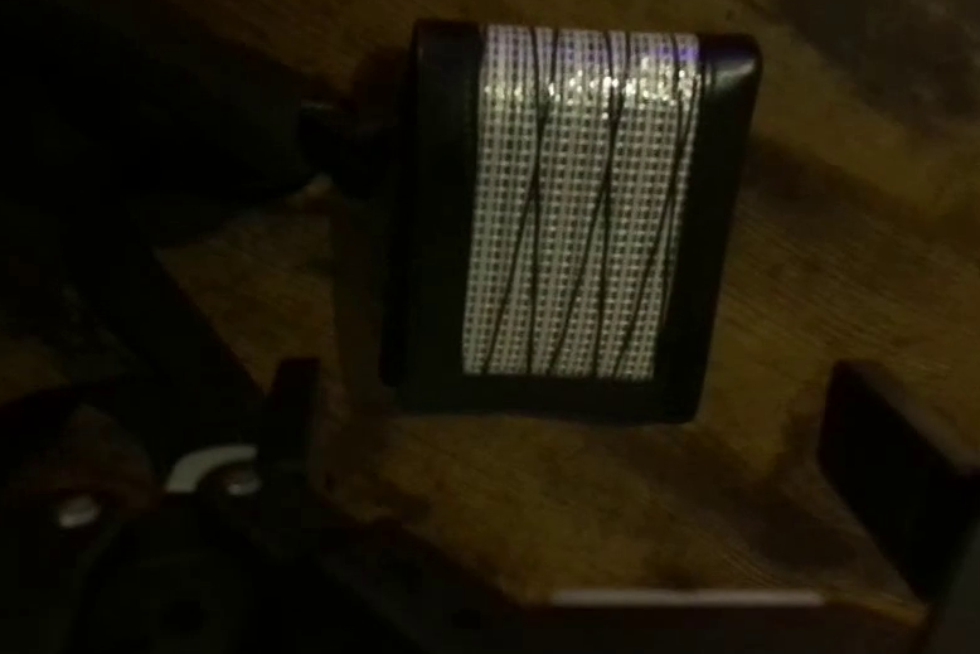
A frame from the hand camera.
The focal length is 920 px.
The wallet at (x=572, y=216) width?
roughly 9.2 centimeters
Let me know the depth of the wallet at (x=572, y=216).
roughly 24.8 centimeters
